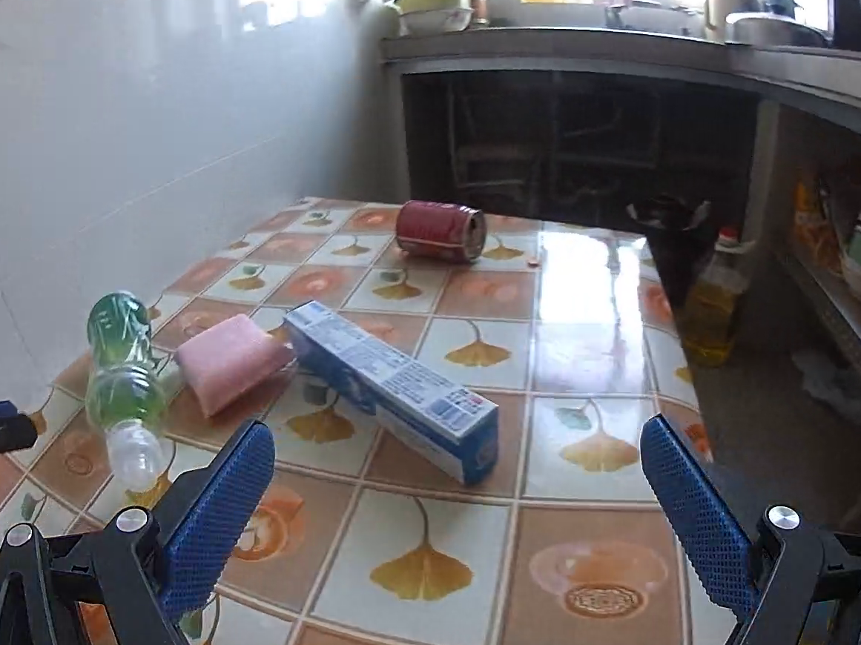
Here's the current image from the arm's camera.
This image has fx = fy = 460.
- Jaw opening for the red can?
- roughly 6.4 cm
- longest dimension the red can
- roughly 10.7 cm
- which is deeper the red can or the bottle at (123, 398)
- the red can
